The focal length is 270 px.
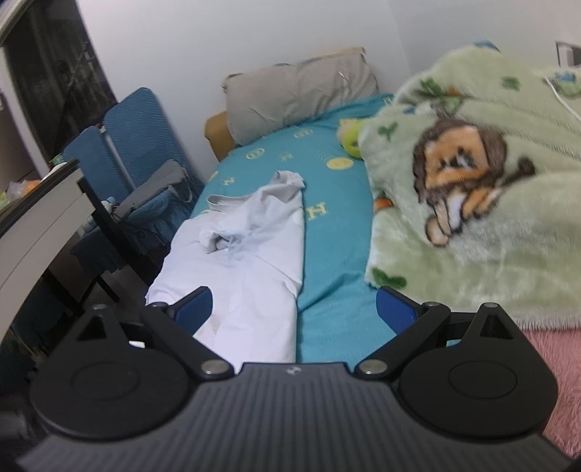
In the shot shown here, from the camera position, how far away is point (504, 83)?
0.823 feet

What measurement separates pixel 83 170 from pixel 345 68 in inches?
60.93

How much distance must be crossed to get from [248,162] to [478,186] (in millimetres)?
796

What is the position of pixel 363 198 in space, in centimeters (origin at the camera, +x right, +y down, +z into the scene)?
(13.4, -5.3, 52.2)

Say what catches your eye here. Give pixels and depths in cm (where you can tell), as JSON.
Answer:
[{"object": "green lion-print blanket", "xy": [472, 189], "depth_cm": 25.7}, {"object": "trousers", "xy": [247, 261], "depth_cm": 45.3}, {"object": "desk", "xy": [36, 225]}]

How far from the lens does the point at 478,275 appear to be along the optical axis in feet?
0.74

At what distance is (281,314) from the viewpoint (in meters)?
0.33

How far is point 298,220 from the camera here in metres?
0.50

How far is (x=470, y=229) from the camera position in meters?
0.24

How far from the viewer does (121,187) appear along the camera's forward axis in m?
1.34

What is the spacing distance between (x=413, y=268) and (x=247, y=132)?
39.64 inches

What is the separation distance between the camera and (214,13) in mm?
974

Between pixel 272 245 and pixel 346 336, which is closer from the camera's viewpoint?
pixel 346 336

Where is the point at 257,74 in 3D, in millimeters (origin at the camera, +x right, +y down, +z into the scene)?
(-170, -676, 1071)

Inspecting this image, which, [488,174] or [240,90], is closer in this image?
[488,174]

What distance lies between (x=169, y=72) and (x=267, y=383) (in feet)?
4.88

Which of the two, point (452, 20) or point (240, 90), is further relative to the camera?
point (240, 90)

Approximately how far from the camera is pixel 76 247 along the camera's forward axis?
3.514 ft
